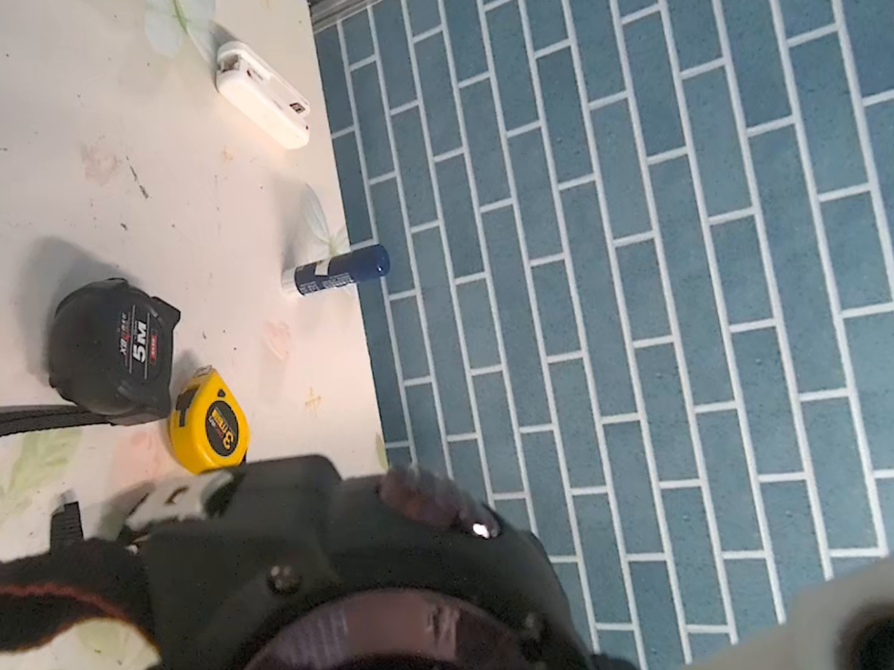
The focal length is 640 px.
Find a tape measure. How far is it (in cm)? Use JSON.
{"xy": [207, 424], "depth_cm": 41.3}
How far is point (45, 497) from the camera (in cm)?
33.8
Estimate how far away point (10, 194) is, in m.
0.348
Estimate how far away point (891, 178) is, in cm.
51.0
